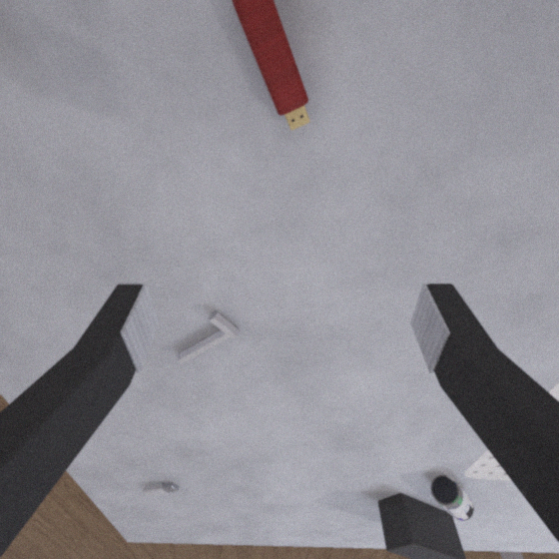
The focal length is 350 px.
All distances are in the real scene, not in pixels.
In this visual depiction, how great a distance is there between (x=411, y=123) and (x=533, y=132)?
0.164 ft

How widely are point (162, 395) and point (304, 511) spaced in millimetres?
267

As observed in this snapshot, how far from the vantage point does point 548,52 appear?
0.408ft

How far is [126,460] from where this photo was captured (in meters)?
0.337

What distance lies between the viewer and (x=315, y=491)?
0.376m

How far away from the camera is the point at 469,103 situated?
13.5 centimetres

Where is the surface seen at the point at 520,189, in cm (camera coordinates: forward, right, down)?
(15.7, 10.8, -4.0)

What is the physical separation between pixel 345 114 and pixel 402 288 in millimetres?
100

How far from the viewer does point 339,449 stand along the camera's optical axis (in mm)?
315

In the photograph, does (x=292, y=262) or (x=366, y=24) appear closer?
(x=366, y=24)

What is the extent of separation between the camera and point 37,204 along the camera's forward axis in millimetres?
166

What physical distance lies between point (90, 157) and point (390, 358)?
0.206 meters

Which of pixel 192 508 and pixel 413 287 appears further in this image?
pixel 192 508

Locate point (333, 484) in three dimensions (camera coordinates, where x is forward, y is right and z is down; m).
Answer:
(0.364, 0.057, 0.213)

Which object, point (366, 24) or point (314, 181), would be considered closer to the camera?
point (366, 24)

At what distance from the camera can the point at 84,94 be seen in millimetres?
136

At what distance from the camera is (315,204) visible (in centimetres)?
16.3
